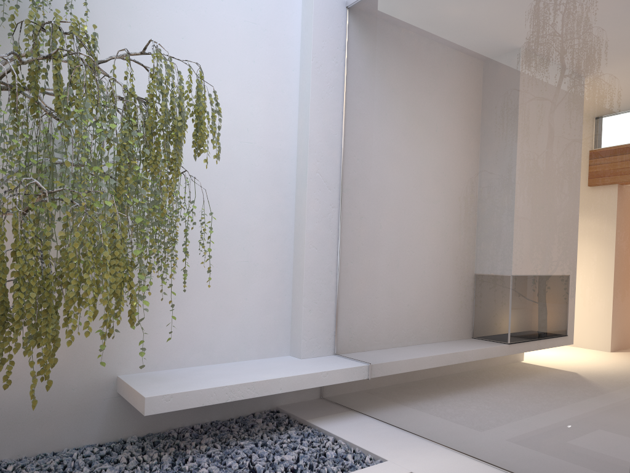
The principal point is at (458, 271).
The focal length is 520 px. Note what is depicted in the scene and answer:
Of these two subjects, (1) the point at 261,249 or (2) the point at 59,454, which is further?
(1) the point at 261,249

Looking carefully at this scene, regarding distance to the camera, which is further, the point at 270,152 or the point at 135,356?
the point at 270,152

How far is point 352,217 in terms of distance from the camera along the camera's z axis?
403 cm

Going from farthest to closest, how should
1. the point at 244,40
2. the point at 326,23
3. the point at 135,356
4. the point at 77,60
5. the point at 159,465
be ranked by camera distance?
1. the point at 326,23
2. the point at 244,40
3. the point at 135,356
4. the point at 159,465
5. the point at 77,60

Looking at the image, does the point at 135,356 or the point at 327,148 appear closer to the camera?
the point at 135,356

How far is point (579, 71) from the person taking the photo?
2.57 m

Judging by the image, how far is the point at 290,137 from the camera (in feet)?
13.3

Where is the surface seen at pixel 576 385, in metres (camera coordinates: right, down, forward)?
(0.58, 0.56, 2.55)

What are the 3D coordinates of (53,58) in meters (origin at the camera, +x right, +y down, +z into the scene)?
(-1.60, -0.83, 2.02)

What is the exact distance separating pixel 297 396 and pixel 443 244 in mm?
1900

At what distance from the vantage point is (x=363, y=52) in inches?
156

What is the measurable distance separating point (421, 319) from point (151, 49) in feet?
8.23

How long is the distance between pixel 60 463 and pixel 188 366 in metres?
0.87

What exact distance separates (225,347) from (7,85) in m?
2.15

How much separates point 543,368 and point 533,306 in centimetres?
33

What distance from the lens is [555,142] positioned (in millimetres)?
2663

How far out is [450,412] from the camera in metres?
3.19

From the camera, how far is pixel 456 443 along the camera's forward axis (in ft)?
10.3

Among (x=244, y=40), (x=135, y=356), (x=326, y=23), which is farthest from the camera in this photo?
(x=326, y=23)

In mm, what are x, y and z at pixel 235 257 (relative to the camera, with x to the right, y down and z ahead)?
(-1652, -101, 3787)

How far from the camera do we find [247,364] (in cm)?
373

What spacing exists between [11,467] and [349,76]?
10.8 feet

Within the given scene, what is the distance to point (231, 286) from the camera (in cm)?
377
